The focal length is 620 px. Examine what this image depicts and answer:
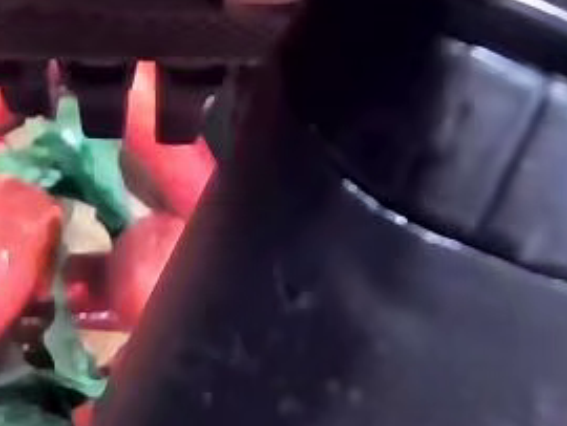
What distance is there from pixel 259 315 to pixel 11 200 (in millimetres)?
161

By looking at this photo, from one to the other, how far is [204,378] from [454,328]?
0.02 meters

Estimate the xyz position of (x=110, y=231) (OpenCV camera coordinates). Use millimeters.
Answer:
(-68, 8, 240)

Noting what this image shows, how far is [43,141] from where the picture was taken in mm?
233

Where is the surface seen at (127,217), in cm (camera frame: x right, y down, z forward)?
(-6.1, 0.2, 23.8)

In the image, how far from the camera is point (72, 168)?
0.23 metres

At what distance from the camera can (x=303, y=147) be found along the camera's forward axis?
0.05 metres

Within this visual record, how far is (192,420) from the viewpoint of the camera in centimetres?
5.3

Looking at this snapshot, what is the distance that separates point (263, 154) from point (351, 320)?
0.02 meters

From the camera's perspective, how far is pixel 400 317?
1.97 inches

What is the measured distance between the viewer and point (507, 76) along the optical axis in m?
0.05

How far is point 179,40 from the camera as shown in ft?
0.25

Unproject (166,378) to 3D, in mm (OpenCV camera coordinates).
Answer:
(-10, 15, 55)

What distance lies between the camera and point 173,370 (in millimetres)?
55

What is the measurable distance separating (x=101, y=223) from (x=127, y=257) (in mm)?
36

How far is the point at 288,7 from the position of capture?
0.220 feet
